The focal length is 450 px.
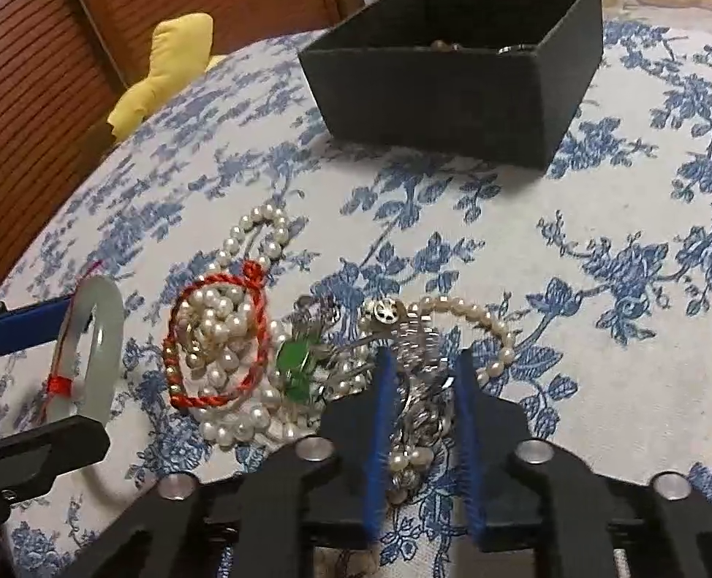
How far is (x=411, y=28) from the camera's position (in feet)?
0.86

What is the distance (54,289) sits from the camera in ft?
0.90

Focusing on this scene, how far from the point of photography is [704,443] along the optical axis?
0.09 m

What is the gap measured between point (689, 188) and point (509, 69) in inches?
3.59

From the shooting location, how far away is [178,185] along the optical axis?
0.29m

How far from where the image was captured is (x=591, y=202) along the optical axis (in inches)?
6.33

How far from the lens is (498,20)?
0.24 m

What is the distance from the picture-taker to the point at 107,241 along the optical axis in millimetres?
282

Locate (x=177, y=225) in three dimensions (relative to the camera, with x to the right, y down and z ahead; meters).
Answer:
(-0.109, -0.036, 0.256)

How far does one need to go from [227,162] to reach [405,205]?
0.15m

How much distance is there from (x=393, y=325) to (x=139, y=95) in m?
0.62

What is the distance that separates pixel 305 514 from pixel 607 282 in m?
0.12

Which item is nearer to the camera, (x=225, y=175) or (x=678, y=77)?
(x=678, y=77)

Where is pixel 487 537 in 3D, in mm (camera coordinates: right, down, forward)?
(21, 44, 67)

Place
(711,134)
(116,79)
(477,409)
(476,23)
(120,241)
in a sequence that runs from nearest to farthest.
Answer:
(477,409) → (711,134) → (476,23) → (120,241) → (116,79)

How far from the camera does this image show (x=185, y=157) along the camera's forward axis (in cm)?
31.6

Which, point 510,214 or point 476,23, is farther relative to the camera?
point 476,23
